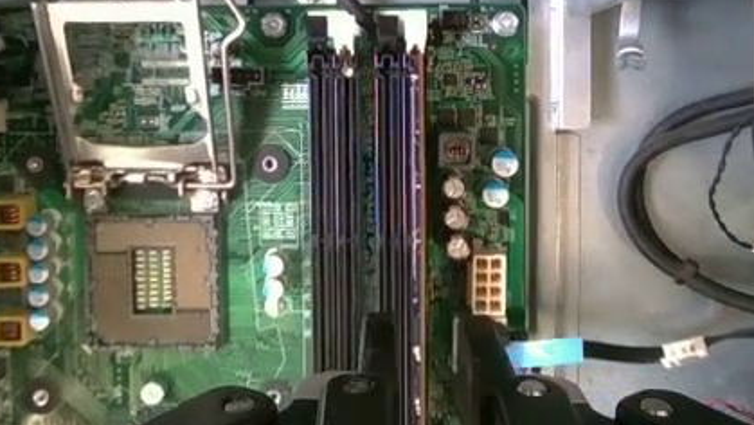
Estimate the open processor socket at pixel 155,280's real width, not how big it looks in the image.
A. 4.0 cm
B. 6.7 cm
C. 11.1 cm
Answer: A
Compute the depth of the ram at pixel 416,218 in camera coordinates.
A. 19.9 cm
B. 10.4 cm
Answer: A
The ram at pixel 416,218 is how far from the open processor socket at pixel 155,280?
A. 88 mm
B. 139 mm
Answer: A
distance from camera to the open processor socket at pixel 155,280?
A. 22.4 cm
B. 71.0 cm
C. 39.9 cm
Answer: A
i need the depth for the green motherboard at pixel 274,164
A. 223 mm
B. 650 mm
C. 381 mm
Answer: A
